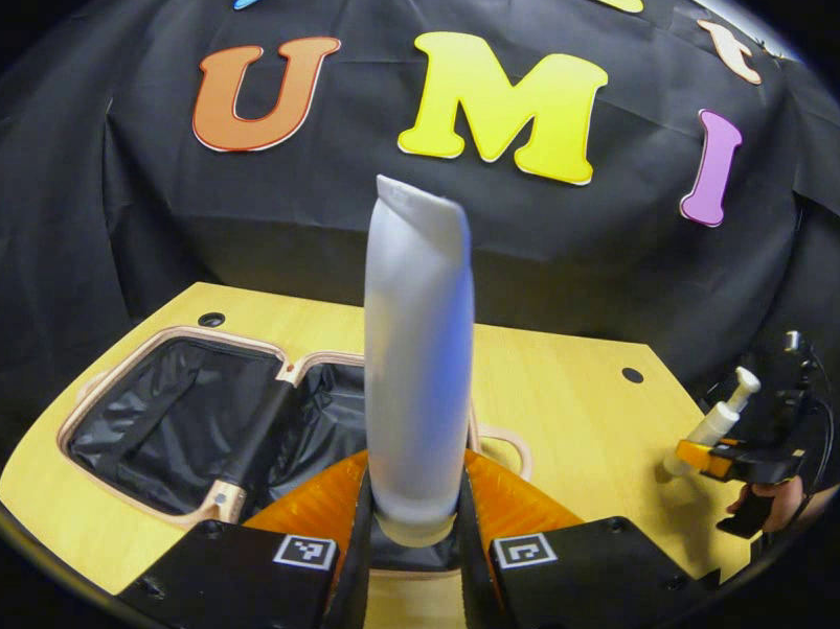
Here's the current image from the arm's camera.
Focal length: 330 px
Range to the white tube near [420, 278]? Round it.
8 cm
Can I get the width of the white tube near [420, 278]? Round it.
3 cm
